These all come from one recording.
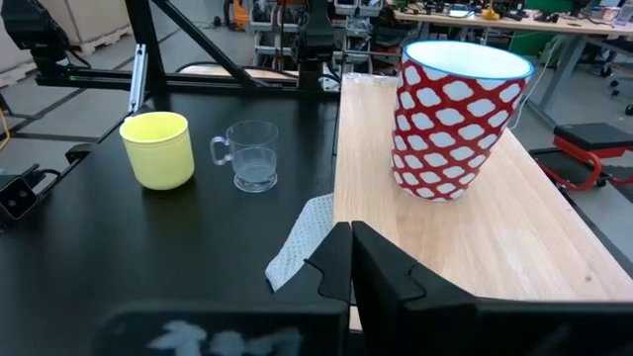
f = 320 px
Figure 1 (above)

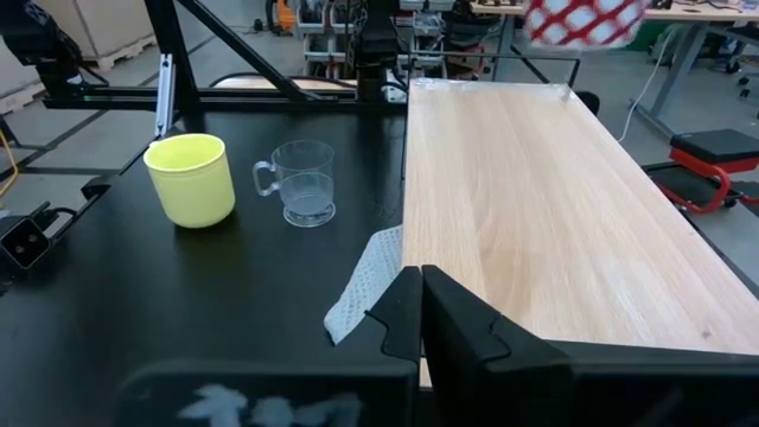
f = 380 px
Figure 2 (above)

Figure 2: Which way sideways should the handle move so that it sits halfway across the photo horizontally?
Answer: Right.
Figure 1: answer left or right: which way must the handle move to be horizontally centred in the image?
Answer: Right.
